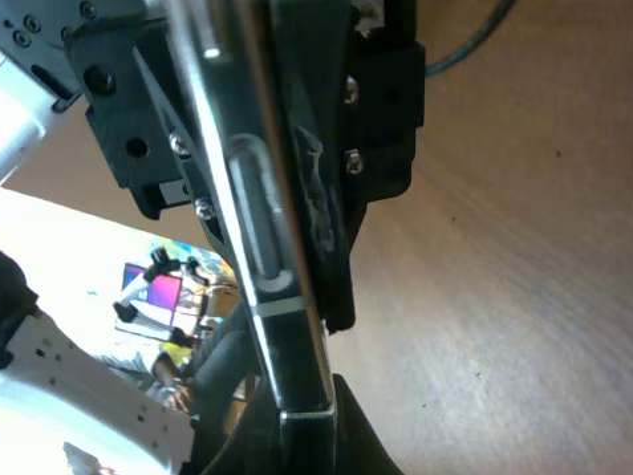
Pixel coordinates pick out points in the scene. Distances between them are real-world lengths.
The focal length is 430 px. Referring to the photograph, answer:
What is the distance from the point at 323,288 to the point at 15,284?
34.6 cm

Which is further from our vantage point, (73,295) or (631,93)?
(73,295)

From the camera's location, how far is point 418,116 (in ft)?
0.458

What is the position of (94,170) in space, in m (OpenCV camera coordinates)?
(-0.394, -0.119, 0.762)

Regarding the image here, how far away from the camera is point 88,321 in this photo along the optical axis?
6.836 feet

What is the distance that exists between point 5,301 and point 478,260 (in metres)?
0.346

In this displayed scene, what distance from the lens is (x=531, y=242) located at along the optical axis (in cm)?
26.0

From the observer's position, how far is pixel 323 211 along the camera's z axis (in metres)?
0.071

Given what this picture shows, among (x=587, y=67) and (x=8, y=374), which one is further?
(x=8, y=374)

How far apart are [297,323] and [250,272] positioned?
0.038 feet

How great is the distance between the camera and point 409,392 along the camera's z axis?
0.344m

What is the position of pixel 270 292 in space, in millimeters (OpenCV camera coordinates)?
(-7, 9, 68)

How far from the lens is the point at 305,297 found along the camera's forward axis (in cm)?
6.9

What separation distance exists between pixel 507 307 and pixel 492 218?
66 millimetres

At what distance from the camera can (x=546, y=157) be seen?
26.5 cm

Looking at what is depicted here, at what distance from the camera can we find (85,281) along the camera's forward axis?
2.068 metres

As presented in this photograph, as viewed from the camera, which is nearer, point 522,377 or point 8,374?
point 522,377

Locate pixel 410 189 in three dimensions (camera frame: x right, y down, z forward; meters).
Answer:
(0.094, -0.048, 0.431)

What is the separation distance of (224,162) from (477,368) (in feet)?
0.867

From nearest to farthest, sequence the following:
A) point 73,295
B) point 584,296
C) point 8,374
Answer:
point 584,296 → point 8,374 → point 73,295

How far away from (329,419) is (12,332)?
33.1 centimetres

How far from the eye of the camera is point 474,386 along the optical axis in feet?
0.903

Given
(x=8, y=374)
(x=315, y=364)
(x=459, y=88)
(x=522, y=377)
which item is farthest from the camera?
(x=459, y=88)
